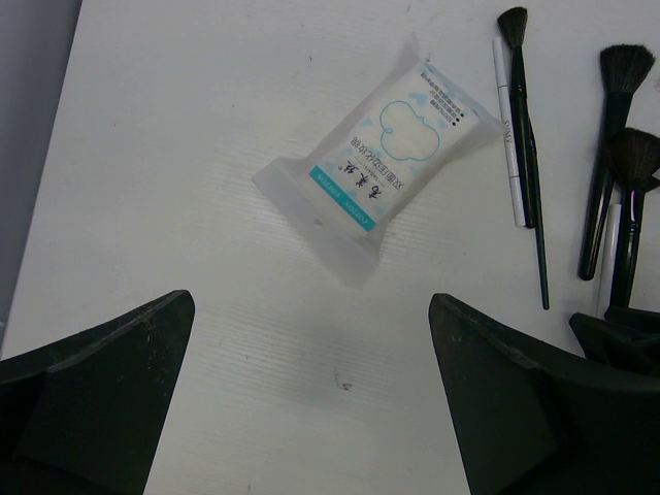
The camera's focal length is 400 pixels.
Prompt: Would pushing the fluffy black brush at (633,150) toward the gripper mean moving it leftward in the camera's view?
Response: yes

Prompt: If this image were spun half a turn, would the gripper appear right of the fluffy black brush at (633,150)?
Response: yes

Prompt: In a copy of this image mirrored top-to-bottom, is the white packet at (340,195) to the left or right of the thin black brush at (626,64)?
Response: left

